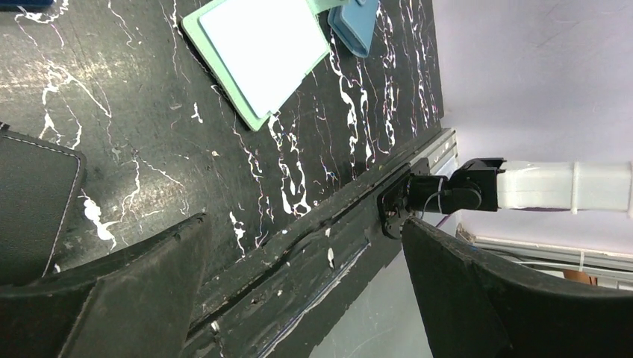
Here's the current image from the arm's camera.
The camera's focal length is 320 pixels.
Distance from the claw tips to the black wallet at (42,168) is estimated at 5.5 in.
